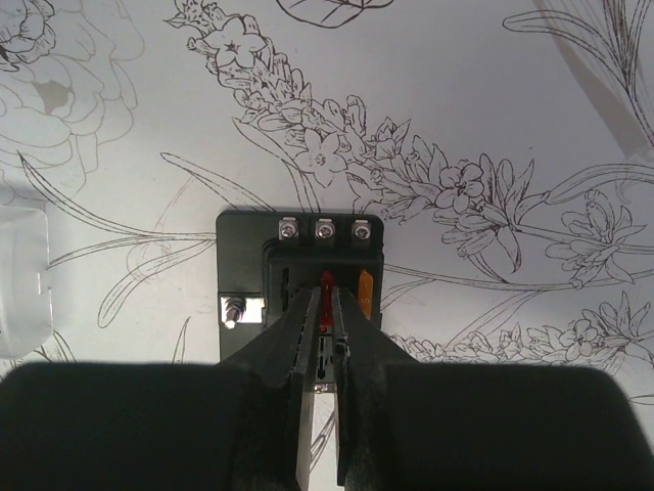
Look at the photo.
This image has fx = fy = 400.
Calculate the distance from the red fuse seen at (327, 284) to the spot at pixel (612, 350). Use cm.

Roughly 15.4 cm.

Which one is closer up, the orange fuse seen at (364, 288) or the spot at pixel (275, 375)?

The spot at pixel (275, 375).

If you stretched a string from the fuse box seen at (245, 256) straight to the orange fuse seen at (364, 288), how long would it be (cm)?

Roughly 5.2 cm.

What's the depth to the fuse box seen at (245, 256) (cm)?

Roughly 17.0 cm.

